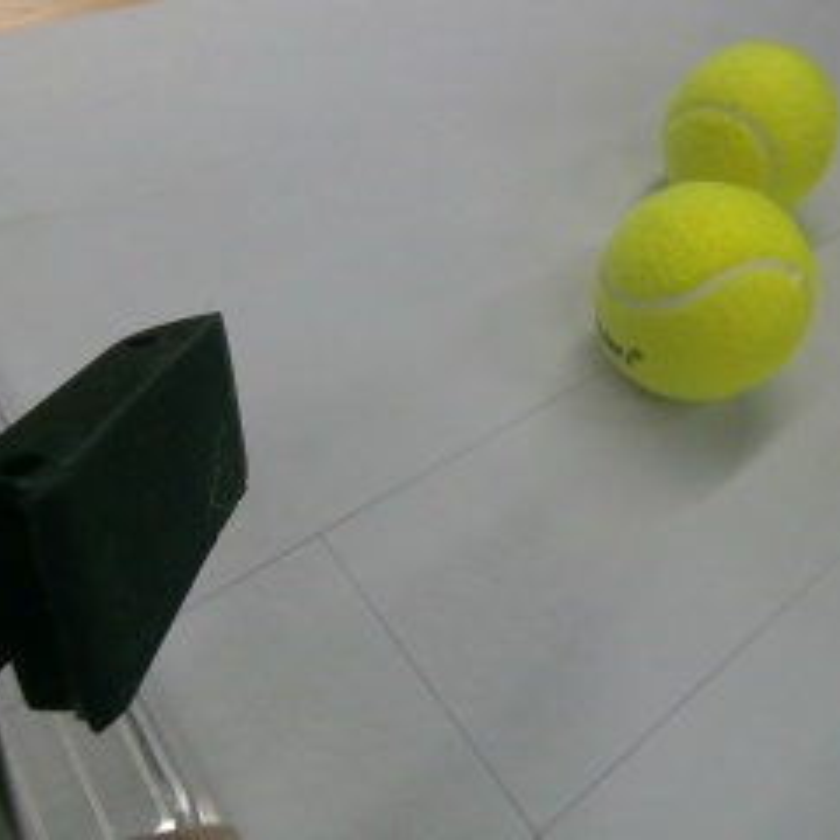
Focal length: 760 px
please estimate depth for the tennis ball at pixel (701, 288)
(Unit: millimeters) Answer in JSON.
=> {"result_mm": 206}
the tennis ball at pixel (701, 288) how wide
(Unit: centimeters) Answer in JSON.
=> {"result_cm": 6.1}
